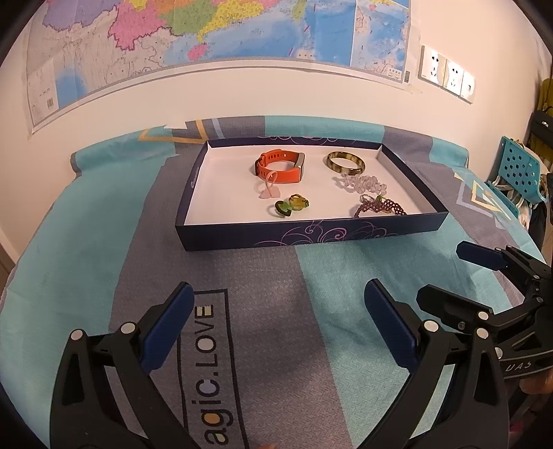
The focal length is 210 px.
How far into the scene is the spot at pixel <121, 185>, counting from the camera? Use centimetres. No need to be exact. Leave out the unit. 26
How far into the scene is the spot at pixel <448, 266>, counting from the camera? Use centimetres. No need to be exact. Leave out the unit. 18
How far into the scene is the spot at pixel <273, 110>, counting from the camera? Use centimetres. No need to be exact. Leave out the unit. 35
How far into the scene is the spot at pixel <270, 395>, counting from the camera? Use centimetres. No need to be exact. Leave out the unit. 10
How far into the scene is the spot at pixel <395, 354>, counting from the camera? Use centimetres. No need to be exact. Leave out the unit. 7
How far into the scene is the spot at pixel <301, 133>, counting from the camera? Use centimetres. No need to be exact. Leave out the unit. 37
